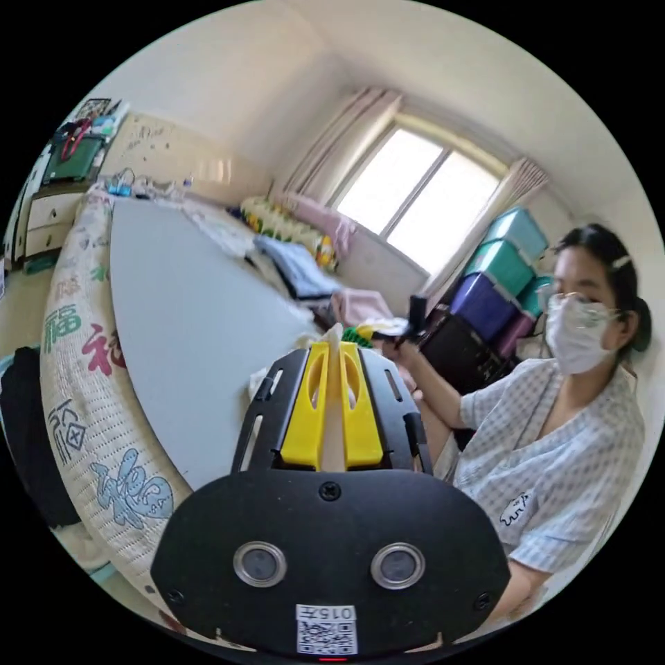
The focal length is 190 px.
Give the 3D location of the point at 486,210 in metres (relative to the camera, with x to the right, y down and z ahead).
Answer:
(1.273, -1.074, 1.114)

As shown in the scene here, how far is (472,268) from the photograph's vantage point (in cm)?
115.2

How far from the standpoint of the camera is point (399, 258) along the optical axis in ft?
5.389

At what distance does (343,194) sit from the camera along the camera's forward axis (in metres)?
1.792

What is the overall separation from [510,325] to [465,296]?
13.98 inches

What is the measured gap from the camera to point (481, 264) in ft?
3.416

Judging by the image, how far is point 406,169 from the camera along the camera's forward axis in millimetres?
1514

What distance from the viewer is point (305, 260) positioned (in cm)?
80.0

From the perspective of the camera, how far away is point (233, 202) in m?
1.583

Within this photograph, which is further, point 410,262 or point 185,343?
point 410,262

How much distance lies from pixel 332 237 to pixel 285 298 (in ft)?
3.461

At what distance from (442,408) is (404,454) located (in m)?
0.544

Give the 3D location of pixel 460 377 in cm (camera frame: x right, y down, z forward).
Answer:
(81.0, 24.9, 108.5)

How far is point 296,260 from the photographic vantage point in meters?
0.740

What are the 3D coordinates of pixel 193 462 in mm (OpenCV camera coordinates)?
(-135, 118, 134)

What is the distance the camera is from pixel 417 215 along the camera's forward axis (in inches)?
63.06

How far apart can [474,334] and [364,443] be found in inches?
50.50

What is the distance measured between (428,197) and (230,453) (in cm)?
229.6

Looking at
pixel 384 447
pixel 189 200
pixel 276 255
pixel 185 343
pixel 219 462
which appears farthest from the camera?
pixel 189 200

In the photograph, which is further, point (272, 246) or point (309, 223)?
point (309, 223)

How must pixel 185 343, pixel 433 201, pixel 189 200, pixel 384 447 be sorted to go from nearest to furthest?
pixel 384 447 < pixel 185 343 < pixel 189 200 < pixel 433 201

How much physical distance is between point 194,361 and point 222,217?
1.469m

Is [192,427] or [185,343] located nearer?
[192,427]
